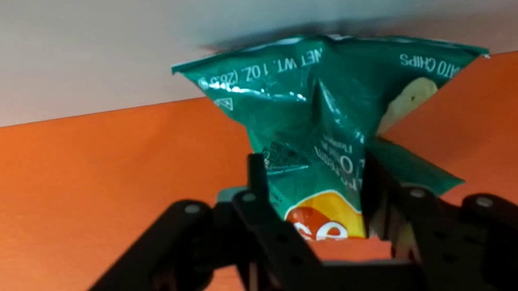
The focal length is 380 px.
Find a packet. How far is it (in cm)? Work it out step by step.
Pixel: (306, 88)
Edges: (326, 238), (330, 35)
Span in pixels = sqrt((330 - 326)**2 + (238 - 35)**2) = 203 px
Physical span ~ 9.2 cm
Distance = focal length * physical span / span in pixels = 380 * 9.2 / 203 = 17.2 cm
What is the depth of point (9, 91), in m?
0.22
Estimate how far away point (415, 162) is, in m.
0.20
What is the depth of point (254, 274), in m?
0.11
